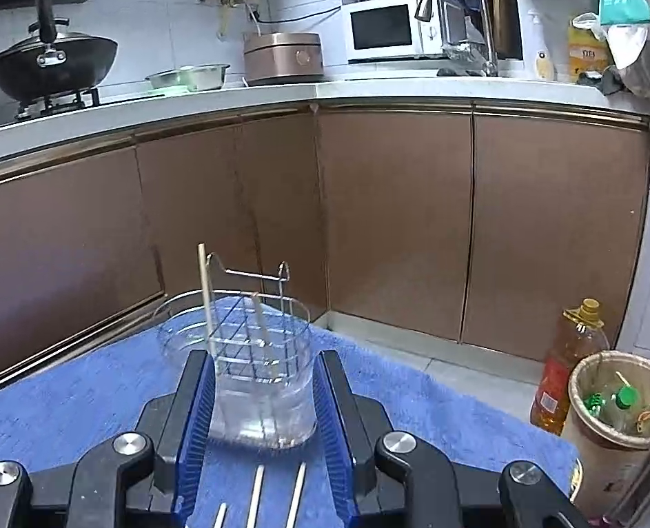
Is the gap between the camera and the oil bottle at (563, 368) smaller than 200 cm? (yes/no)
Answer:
Yes
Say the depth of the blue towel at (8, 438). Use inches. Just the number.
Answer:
14.4
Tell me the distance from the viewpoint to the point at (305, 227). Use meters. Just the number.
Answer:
1.211
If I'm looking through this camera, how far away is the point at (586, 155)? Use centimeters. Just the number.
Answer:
81.8
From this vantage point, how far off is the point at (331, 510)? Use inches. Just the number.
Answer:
12.7
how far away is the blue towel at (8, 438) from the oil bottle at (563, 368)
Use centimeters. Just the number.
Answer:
103.8
